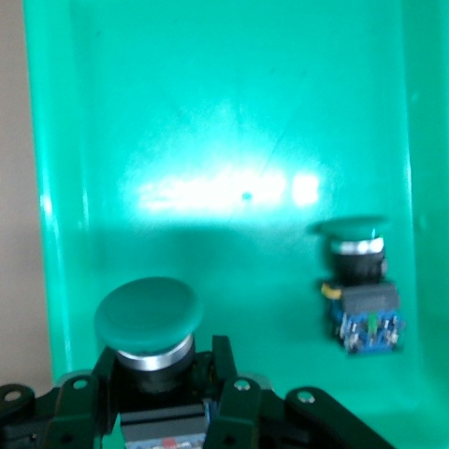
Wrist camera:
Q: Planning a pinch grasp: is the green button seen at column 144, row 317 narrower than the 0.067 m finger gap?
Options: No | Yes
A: Yes
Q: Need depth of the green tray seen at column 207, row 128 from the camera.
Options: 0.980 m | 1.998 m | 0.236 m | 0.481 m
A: 0.236 m
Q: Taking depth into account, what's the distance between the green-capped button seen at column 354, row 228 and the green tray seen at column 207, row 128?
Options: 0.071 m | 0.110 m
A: 0.110 m
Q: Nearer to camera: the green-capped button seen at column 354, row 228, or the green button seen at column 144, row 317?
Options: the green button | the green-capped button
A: the green button
